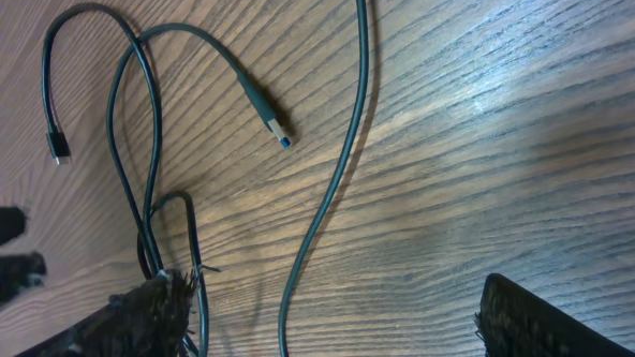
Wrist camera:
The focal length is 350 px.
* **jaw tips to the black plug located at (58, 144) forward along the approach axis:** 21.1 centimeters
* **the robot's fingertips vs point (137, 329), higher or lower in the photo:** higher
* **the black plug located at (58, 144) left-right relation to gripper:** left
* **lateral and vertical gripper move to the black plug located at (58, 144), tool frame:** left 25.2 centimeters and down 4.1 centimeters
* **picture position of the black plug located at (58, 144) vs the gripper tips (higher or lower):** higher
